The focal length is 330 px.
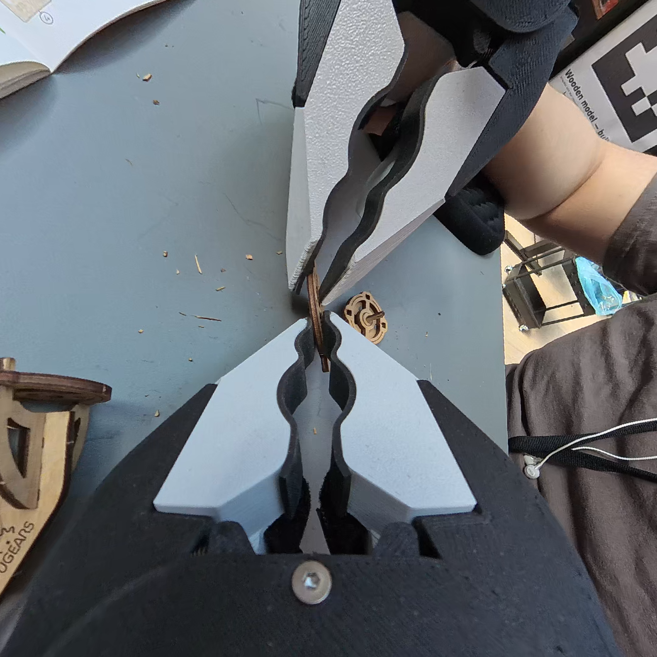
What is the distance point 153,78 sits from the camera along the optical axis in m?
0.147

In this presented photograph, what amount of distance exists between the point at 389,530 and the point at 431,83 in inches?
5.57

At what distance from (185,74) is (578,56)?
28.68 inches

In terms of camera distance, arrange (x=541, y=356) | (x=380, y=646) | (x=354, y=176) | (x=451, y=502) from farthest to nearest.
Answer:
(x=541, y=356), (x=354, y=176), (x=451, y=502), (x=380, y=646)

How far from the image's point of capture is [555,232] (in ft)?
1.173

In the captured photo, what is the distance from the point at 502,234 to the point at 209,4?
0.270m

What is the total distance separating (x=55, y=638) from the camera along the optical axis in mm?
44

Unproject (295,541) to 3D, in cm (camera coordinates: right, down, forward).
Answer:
(-1.4, 8.9, 13.1)

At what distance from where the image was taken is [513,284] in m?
2.142

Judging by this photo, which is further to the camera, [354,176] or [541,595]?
[354,176]

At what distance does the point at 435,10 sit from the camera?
126 millimetres

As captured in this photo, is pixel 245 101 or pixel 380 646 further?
pixel 245 101

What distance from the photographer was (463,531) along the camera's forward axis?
0.058m

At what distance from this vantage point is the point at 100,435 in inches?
3.96

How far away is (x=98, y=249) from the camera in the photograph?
0.115 m

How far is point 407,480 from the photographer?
6.7 centimetres

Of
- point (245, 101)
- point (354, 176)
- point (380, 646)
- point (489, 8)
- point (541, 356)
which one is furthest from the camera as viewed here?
point (541, 356)

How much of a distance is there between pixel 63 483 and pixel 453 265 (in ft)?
0.908

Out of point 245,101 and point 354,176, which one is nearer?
point 245,101

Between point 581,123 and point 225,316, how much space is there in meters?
0.347

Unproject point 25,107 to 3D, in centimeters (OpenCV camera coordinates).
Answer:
(-9.9, -7.1, 11.3)

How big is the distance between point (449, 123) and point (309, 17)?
0.190 feet

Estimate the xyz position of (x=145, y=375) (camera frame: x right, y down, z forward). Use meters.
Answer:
(-0.063, 0.017, 0.113)
